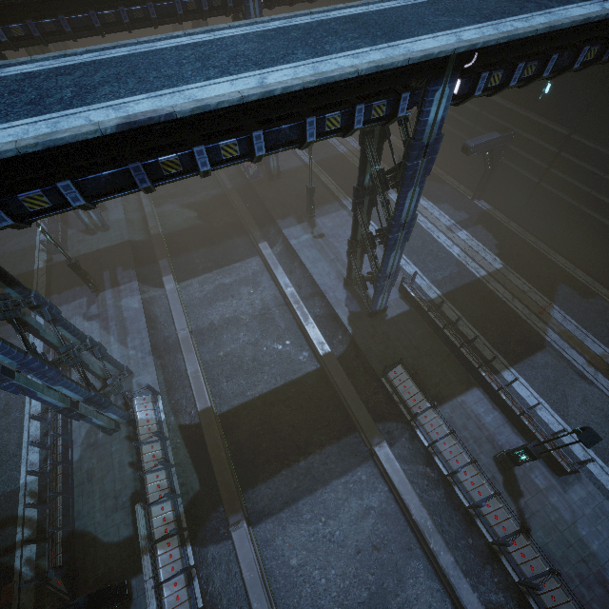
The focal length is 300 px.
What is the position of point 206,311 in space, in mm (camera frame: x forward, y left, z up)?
(19016, 6150, -446)

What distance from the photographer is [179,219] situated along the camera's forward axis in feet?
80.1

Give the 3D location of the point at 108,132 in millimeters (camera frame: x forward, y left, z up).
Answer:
(5152, 3309, 2906)

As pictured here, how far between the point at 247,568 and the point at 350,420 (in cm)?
701

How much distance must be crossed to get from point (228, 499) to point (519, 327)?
54.3 feet

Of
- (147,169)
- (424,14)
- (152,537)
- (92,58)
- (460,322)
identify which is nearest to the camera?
(147,169)

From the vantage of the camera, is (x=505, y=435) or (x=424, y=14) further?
(x=505, y=435)

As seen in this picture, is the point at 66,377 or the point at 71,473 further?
the point at 71,473

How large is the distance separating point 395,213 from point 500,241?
13.1 m

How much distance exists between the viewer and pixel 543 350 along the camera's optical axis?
15516mm

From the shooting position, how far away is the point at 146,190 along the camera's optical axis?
6898 mm

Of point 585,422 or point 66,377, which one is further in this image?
point 585,422

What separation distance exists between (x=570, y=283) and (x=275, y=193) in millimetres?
20452

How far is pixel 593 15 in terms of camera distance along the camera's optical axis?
7.77 metres

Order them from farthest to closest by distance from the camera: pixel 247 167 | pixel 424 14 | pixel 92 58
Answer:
pixel 247 167, pixel 424 14, pixel 92 58

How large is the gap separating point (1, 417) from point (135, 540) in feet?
30.4

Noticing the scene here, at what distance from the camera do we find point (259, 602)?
10711 mm

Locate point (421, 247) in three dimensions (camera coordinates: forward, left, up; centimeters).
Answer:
(2008, -769, 373)

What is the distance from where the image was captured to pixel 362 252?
16453 mm

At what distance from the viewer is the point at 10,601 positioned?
420 inches

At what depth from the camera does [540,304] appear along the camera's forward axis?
17172mm

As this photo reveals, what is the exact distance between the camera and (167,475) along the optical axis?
12.7 meters

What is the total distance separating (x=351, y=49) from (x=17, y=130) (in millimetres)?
6825
